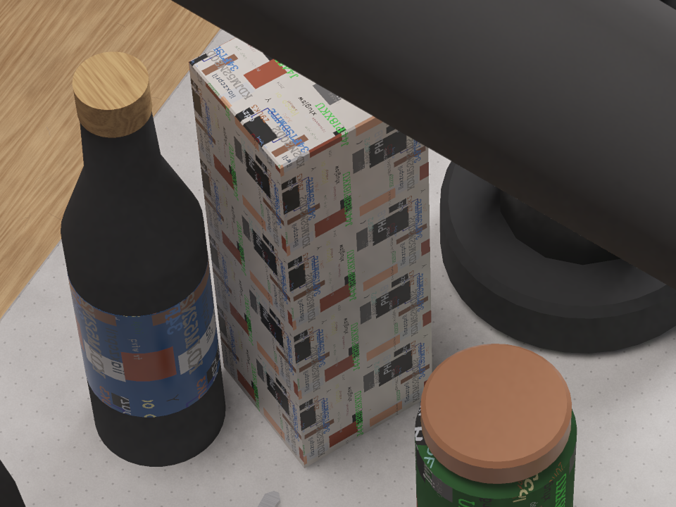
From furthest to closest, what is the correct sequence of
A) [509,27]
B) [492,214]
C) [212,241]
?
[492,214] > [212,241] > [509,27]

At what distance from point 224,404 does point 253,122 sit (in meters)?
0.213

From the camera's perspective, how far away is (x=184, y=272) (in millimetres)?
1206

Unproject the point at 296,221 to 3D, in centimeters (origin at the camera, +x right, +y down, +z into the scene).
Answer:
(-1.6, -1.3, 116.3)

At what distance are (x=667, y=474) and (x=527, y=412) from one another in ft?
0.512

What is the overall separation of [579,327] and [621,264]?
0.116 ft

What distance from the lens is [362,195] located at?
117.8cm

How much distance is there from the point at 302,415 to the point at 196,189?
0.175 meters

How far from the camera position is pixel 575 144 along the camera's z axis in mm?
726

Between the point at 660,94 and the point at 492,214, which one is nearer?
the point at 660,94

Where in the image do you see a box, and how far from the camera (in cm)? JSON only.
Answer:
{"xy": [313, 249], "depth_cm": 118.4}

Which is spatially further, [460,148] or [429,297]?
[429,297]

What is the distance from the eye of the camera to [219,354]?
4.227ft

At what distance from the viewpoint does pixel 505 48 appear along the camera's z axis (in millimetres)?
719

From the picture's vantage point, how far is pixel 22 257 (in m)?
2.220

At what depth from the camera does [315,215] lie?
1.168 metres

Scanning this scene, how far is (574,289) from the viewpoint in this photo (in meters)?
1.314

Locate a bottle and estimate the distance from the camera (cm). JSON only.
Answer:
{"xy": [139, 277], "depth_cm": 119.4}

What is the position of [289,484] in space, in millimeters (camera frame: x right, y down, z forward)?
(-22, 103, 1297)
